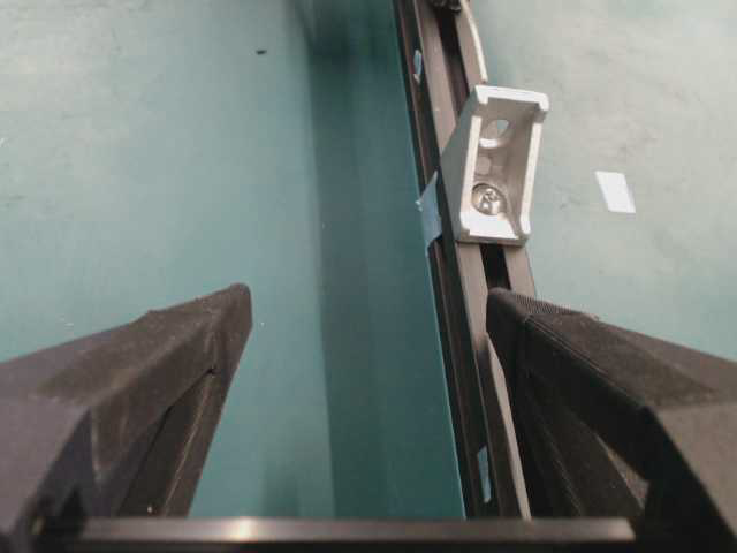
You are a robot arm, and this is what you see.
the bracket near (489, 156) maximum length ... 3.7 centimetres.
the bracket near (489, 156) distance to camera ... 19.2 centimetres.
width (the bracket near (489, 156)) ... 2.4 centimetres.
